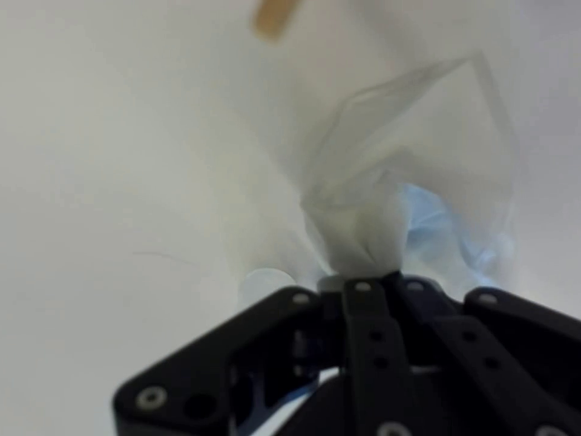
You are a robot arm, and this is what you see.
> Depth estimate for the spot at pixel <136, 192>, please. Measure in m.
0.172 m
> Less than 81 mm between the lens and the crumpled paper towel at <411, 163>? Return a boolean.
false
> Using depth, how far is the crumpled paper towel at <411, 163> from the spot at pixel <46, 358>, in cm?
18.8 cm
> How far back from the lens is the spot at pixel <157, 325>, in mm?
197 mm
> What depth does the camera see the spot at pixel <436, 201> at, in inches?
6.3 in
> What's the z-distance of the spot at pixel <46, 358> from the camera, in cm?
20.9 cm
